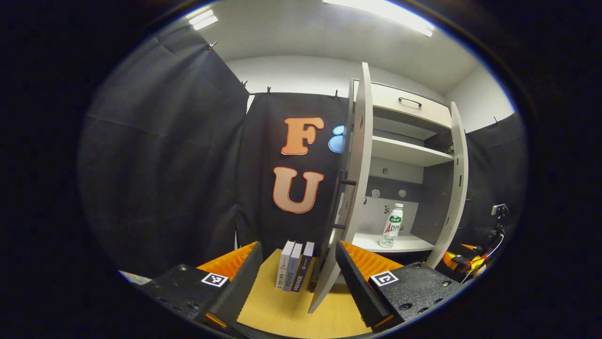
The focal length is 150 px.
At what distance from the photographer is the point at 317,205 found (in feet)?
2.925

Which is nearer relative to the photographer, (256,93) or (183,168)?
(183,168)

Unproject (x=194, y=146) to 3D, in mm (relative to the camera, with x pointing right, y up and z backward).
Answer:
(-507, 143, -583)

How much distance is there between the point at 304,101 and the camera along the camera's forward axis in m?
1.067

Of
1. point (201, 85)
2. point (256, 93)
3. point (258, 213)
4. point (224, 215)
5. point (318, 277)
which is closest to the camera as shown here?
point (318, 277)

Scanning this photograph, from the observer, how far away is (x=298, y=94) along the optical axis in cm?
109.9

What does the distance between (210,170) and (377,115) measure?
35.39 inches

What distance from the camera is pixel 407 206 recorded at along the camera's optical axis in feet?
2.192

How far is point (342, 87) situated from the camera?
43.22 inches

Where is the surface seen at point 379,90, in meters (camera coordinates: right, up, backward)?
(0.354, 0.416, -0.507)

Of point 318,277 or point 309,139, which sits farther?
point 309,139

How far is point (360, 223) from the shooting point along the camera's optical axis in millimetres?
712

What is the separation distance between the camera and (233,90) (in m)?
0.832

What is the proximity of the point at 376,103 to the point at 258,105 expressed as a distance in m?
0.932

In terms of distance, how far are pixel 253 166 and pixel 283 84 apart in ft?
3.084

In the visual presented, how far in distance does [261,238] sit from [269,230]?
0.331ft

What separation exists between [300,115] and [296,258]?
100.6 cm

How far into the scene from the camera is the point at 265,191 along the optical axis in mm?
973

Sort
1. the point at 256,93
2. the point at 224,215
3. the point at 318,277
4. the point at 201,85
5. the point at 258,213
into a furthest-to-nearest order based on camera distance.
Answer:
the point at 256,93 > the point at 258,213 > the point at 224,215 > the point at 201,85 > the point at 318,277

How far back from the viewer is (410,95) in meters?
0.473

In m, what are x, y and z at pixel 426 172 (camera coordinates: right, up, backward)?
(0.707, -0.001, -0.620)

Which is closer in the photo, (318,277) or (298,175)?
(318,277)

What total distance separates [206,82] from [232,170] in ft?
2.125
